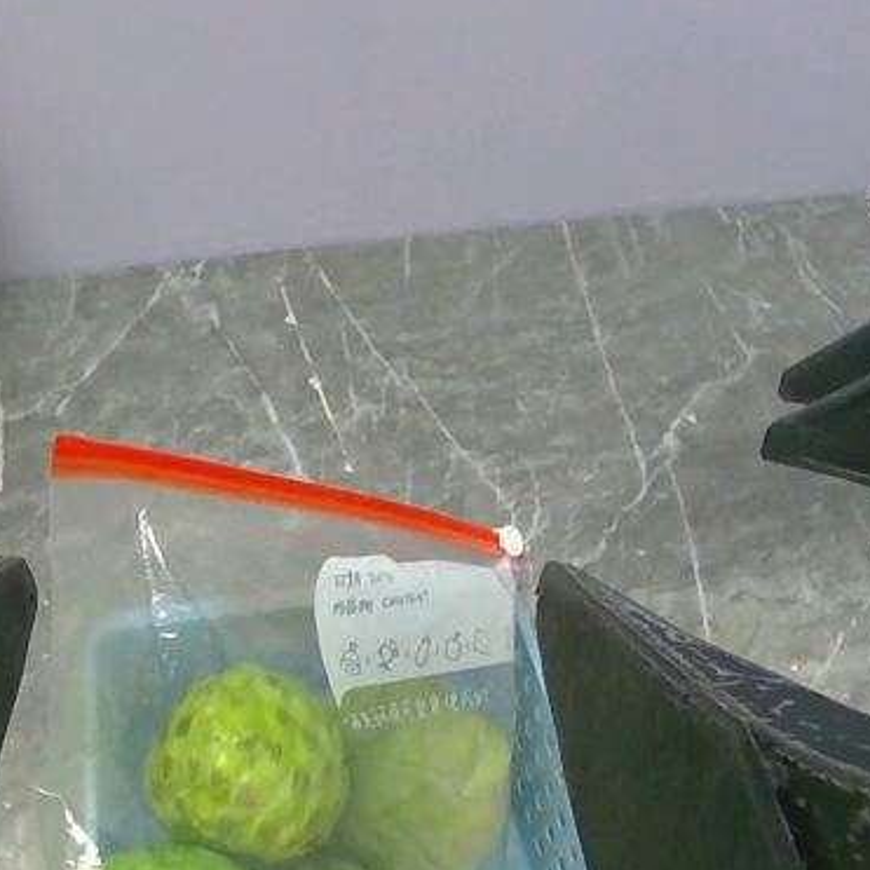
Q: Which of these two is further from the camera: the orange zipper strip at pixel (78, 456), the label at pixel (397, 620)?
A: The label.
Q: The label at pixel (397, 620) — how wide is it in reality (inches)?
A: About 1.8 in.
